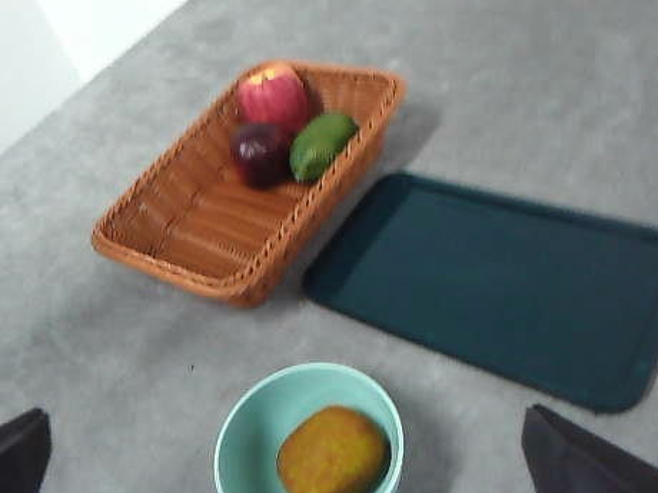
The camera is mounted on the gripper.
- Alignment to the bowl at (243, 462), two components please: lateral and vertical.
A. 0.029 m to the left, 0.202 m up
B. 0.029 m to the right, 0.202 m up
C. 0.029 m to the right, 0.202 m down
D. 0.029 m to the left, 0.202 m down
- D. 0.029 m to the left, 0.202 m down
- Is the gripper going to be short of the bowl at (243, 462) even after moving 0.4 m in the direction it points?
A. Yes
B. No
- B. No
